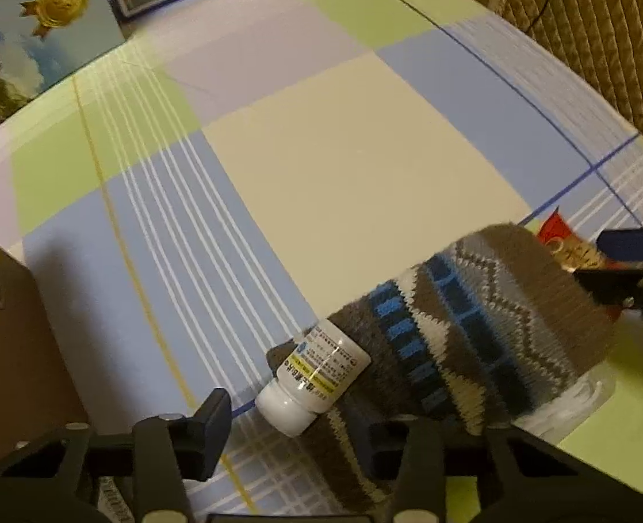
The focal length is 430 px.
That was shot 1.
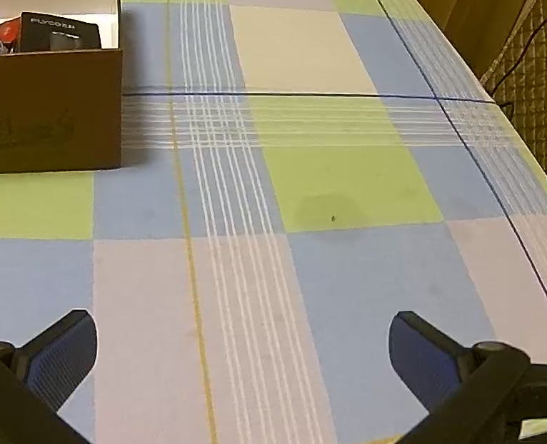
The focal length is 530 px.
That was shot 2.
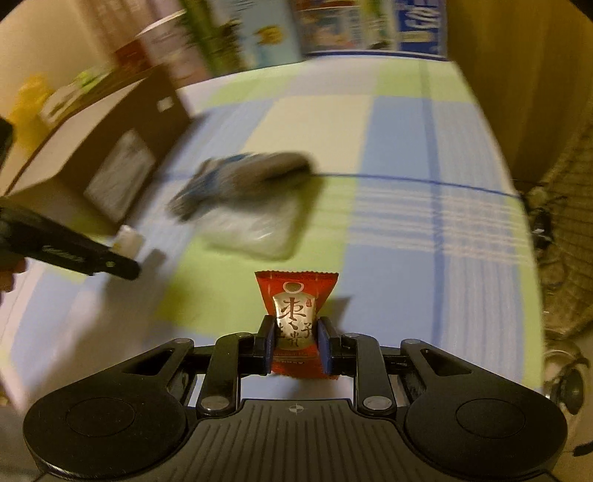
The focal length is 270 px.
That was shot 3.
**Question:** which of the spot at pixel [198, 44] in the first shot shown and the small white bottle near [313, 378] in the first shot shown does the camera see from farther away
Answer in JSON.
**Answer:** {"estimate": "spot at pixel [198, 44] in the first shot shown"}

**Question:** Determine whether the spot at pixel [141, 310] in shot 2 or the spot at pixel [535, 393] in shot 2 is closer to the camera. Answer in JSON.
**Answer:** {"estimate": "spot at pixel [535, 393] in shot 2"}

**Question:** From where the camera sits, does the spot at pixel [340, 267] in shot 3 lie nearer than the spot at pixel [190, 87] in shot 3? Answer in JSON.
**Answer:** {"estimate": true}

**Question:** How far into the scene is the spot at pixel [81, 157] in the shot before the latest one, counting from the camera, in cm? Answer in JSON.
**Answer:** {"estimate_cm": 39.5}

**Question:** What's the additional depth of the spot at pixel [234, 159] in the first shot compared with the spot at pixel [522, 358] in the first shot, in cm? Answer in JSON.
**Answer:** {"estimate_cm": 11.1}

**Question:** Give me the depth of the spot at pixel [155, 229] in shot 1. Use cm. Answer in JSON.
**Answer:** {"estimate_cm": 23.5}

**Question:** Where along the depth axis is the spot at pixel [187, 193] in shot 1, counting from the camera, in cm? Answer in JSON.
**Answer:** {"estimate_cm": 24.5}

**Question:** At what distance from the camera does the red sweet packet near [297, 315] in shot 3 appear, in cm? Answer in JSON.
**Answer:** {"estimate_cm": 13.1}

